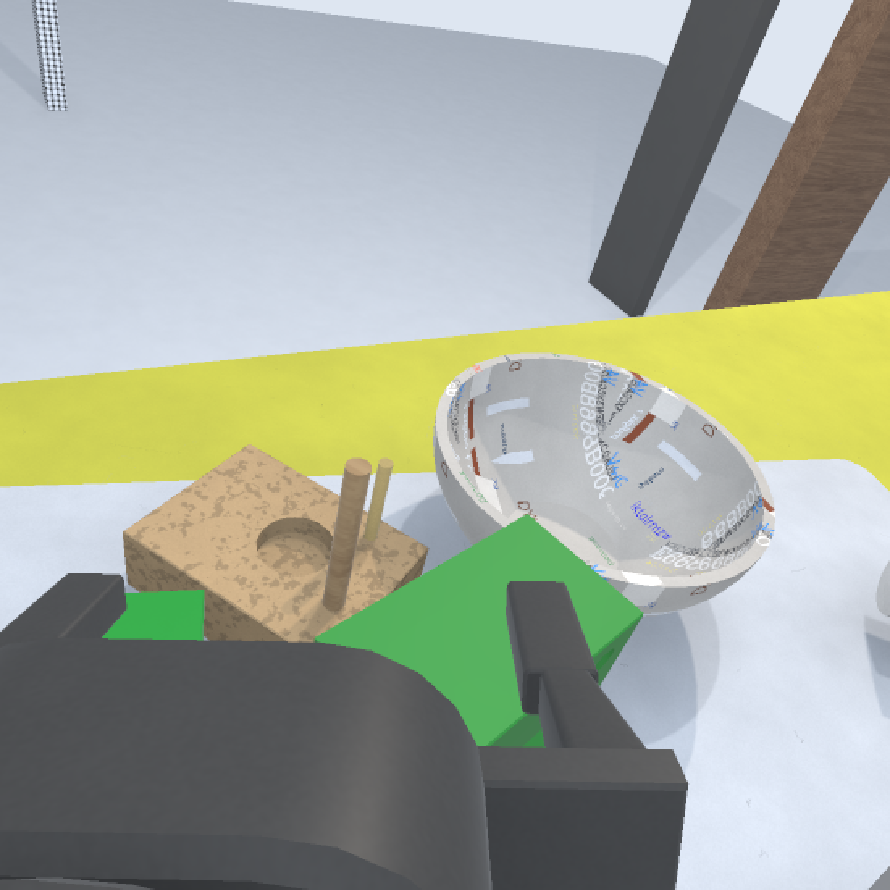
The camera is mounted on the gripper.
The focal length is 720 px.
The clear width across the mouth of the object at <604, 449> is 13 centimeters.
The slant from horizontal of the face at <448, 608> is 0°.
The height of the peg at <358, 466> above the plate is 6 centimeters.
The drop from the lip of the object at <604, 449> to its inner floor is 5 centimeters.
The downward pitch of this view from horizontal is 38°.
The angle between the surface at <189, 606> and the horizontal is 12°.
